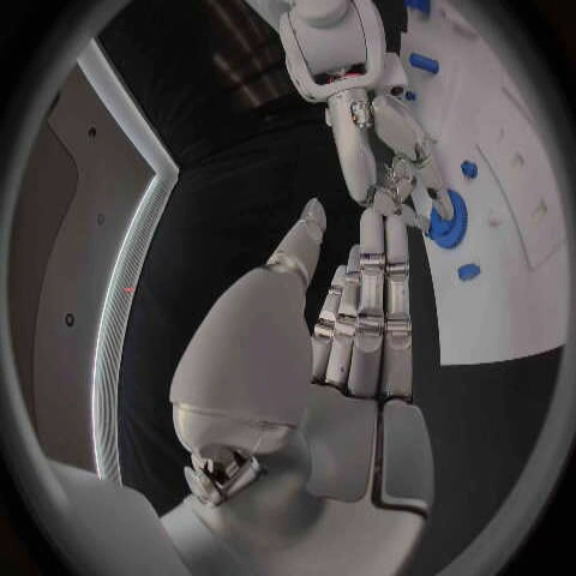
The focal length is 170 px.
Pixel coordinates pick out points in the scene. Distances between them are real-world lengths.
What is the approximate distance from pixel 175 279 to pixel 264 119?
1147mm

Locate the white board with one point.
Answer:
(504,301)

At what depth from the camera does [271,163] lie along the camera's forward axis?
94.4 centimetres

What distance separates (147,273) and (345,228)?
48.32 inches

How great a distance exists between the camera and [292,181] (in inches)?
33.72

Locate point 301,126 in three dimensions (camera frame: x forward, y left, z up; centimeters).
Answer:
(104.5, -8.6, 100.3)

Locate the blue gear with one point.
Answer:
(450, 223)

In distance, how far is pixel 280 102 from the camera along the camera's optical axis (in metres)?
0.94

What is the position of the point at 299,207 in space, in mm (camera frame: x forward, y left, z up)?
(786, -43, 326)

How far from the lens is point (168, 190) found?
1087mm

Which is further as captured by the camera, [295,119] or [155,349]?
[295,119]

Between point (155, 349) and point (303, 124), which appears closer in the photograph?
point (155, 349)

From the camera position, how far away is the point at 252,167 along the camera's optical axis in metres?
0.97

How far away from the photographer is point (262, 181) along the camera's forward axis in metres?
0.90

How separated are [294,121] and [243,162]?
0.50 m

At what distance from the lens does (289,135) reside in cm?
102.7

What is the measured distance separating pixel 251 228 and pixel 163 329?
0.63 metres

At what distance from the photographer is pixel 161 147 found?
0.94 m
